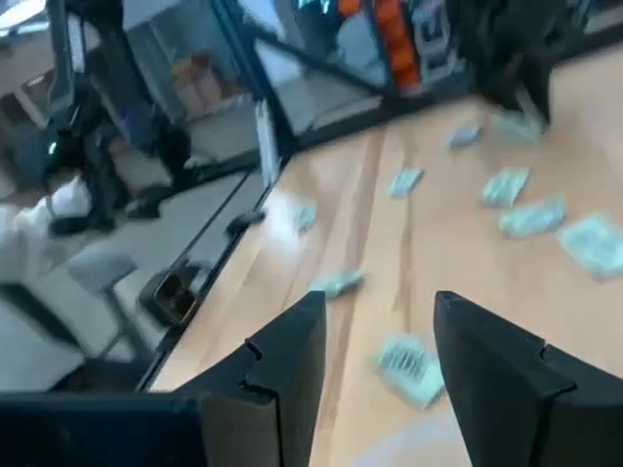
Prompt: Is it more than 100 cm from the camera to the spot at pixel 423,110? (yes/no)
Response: no

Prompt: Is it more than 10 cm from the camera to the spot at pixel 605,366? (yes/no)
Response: yes

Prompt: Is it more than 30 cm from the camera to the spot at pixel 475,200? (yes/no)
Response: yes

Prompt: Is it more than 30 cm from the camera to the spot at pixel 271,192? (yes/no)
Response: yes

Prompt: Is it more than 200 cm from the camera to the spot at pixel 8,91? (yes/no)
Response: yes

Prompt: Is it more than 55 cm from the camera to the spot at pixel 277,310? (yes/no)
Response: no

